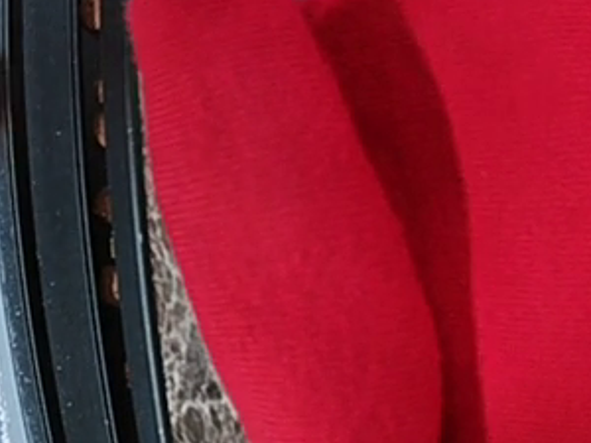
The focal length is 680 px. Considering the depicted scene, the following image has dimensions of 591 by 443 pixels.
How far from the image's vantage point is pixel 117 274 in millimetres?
130

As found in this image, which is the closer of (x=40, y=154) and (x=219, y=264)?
(x=219, y=264)

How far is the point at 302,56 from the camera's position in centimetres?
7.2

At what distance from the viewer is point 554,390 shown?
0.231 feet

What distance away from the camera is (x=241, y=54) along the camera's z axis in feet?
0.231

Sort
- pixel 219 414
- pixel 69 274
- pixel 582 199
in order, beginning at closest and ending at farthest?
1. pixel 582 199
2. pixel 219 414
3. pixel 69 274

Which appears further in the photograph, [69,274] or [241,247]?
[69,274]

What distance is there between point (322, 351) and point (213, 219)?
0.018 m

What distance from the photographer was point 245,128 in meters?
0.070

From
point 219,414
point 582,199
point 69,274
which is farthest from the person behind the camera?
point 69,274

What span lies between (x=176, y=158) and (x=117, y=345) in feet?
0.257

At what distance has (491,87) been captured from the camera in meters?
0.073

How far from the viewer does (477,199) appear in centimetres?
7.5

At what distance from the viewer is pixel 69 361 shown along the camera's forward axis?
145 mm

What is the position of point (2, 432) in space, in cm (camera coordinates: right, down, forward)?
(-7.9, 5.4, 16.3)

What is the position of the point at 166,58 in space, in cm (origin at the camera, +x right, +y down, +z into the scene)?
(-1.4, -1.8, 7.2)

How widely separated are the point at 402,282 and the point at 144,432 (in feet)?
0.264

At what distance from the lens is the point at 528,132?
0.070 metres

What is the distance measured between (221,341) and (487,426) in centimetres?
3.4

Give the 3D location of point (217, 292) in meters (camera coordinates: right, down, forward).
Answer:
(-0.008, 0.008, 0.072)

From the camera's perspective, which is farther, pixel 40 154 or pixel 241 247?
pixel 40 154

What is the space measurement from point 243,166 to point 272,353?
0.065 ft
